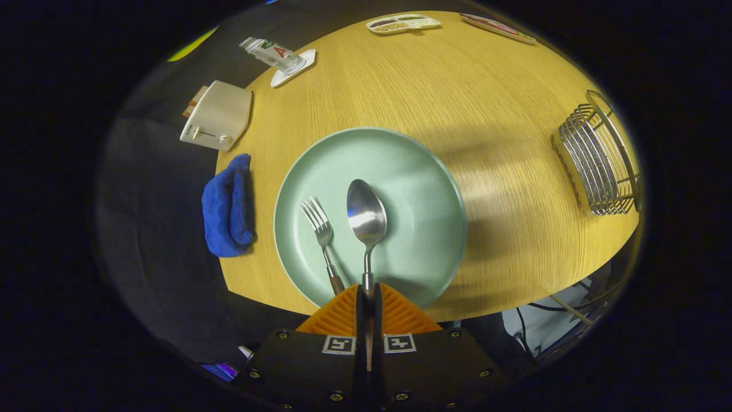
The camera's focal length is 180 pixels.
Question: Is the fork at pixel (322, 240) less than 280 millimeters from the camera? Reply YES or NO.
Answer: YES

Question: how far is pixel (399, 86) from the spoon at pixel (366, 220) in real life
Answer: 193 millimeters

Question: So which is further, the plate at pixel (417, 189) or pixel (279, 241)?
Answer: pixel (279, 241)

